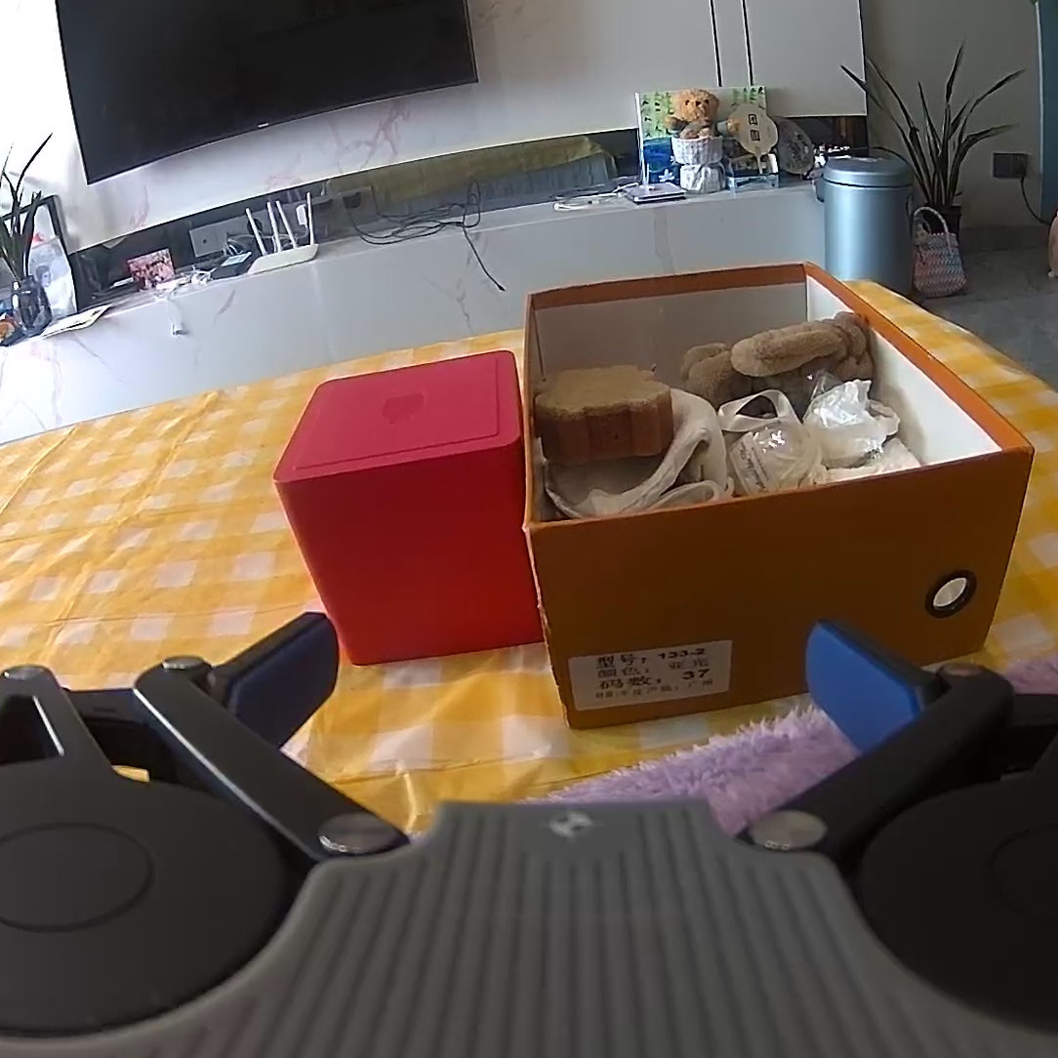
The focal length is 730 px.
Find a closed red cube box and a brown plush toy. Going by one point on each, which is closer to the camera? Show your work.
Closed red cube box: at (412, 504), depth ≈ 31.9 cm
Brown plush toy: at (793, 357), depth ≈ 40.1 cm
Depths: 31.9 < 40.1
Closer to the camera: closed red cube box
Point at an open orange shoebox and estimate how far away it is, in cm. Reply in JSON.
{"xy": [773, 572], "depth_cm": 27.3}
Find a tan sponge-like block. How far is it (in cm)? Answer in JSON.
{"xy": [602, 416], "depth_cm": 38.2}
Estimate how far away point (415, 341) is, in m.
1.890
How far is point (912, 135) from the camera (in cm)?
174.9
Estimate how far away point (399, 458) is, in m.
0.313
